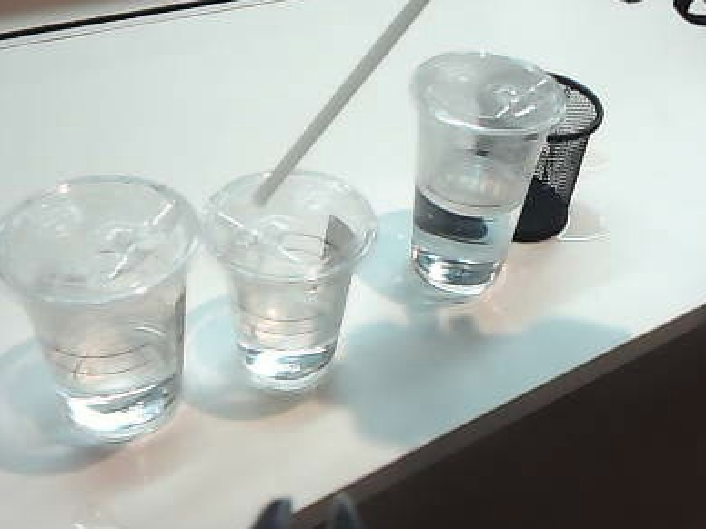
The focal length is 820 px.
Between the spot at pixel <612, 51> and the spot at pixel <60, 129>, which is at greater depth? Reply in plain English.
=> The spot at pixel <612, 51> is further away.
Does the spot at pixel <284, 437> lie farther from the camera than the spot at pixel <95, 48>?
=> No
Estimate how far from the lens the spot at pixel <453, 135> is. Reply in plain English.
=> Estimated at 47.3 cm.
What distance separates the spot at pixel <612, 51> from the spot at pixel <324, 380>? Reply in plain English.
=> Best guess: 54.7 cm.
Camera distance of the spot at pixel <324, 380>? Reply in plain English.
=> 51.2 cm, roughly.
